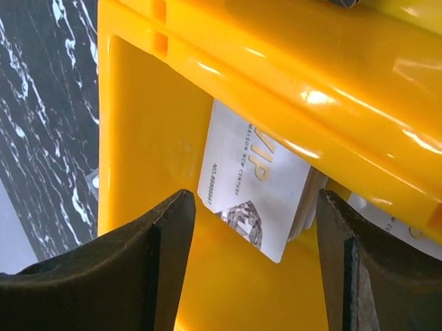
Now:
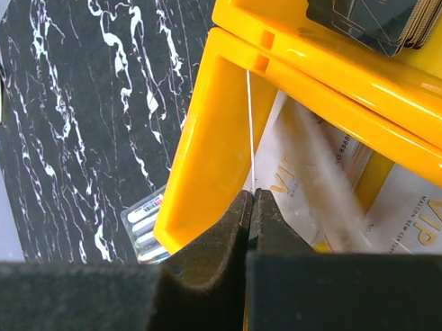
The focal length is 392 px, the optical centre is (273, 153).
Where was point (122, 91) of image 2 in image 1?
[66, 43]
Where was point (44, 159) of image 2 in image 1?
[13, 120]
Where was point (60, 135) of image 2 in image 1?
[21, 94]
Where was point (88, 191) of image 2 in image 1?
[57, 153]
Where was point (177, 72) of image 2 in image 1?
hidden
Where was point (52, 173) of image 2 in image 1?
[23, 134]
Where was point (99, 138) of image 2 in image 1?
[56, 97]
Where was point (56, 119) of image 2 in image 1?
[13, 76]
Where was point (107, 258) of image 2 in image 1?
[87, 221]
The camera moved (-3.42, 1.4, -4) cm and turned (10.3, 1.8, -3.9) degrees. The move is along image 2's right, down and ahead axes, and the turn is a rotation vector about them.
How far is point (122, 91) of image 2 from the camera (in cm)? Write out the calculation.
Same point in image 1: (66, 43)
Lens distortion: small
Corrected for the turn = (66, 43) rotated by (-10.3, -1.8, 3.9) degrees = (63, 101)
Disparity in x = 63 - 122 = -59 px
Pixels from centre = 63 - 273 = -210 px
Depth = (focal length · move right - pixels from centre · move ahead) / disparity = (392 · (-3.42) - (-210) · (-4)) / (-59) = (-1340.64 - 840) / (-59) = -2180.64 / (-59) = 37.0 cm
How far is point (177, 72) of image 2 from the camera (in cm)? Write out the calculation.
Same point in image 1: hidden, so can't triangulate
Estimated depth ≈ 31.1 cm
